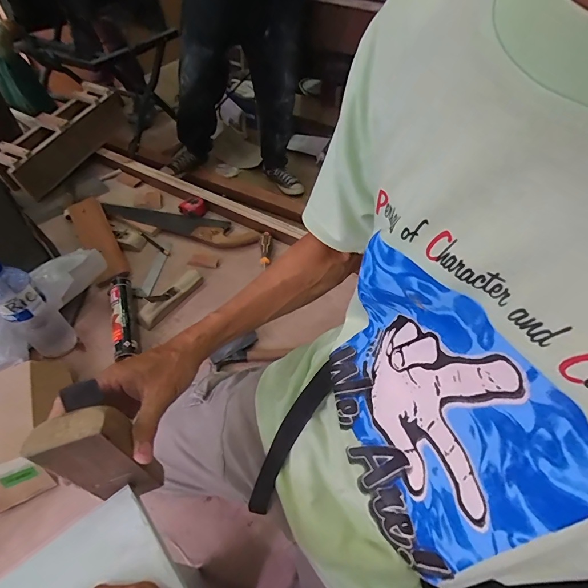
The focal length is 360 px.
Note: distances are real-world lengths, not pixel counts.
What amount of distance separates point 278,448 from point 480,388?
27.0cm

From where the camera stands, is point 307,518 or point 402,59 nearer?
point 402,59

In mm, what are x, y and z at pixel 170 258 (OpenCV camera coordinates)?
(-347, -101, 1007)

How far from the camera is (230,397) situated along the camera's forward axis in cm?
48.3

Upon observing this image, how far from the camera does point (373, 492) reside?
0.307m

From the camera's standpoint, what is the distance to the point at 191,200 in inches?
43.85

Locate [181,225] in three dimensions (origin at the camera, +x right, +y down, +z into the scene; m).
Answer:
(-0.345, -0.212, 1.099)

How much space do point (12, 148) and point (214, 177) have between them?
0.996 metres

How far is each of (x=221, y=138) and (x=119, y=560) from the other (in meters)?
1.973

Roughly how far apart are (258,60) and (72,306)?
3.928 feet

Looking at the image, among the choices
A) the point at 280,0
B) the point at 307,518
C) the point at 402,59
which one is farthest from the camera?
the point at 280,0

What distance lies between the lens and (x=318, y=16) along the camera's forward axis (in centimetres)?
127.6

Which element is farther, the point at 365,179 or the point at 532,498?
the point at 365,179

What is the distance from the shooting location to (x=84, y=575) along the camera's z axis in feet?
0.953

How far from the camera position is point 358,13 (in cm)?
133.2

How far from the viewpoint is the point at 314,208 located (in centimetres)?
41.5

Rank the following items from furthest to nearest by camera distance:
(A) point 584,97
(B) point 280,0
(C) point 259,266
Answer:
1. (B) point 280,0
2. (C) point 259,266
3. (A) point 584,97

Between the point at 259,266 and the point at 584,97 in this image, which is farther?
the point at 259,266

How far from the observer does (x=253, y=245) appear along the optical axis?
104.0 centimetres

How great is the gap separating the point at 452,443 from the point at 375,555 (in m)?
0.166

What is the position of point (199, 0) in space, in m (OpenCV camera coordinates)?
(-0.309, -0.961, 1.169)

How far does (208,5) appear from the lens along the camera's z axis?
1192 millimetres

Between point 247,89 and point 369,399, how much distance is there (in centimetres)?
204.2
